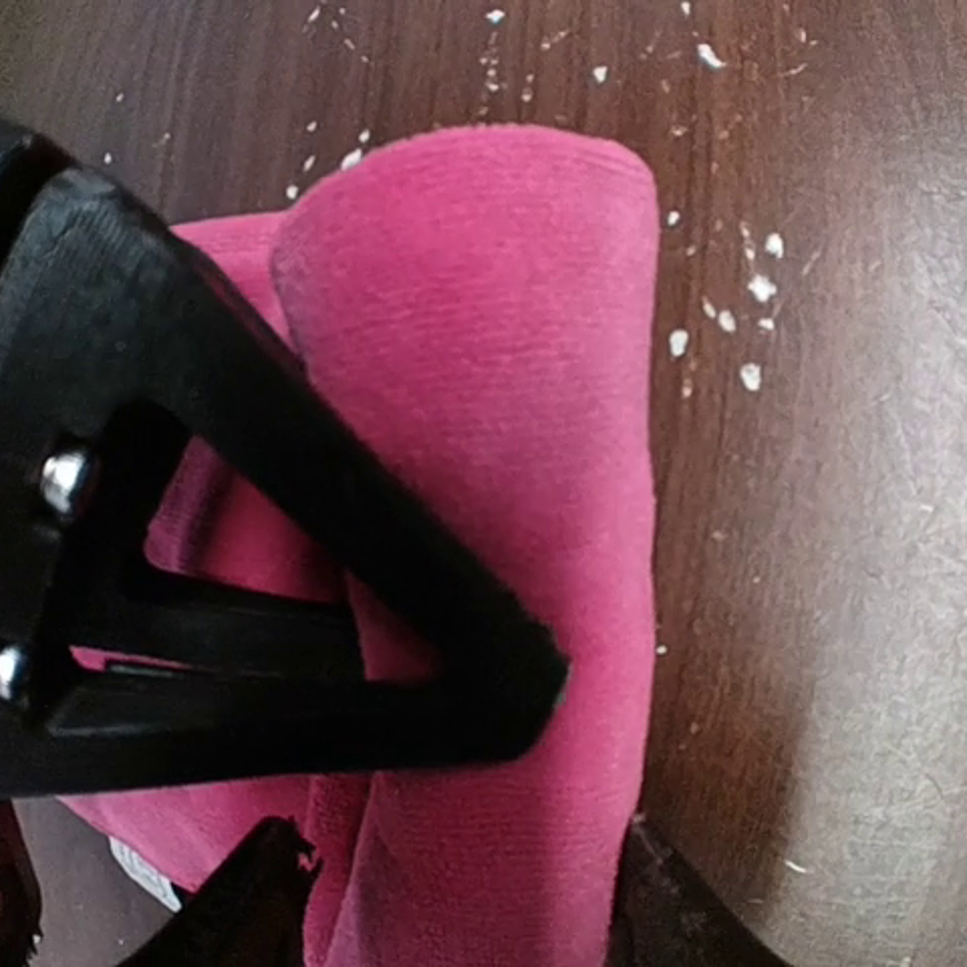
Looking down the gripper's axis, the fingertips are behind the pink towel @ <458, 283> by 10 mm.
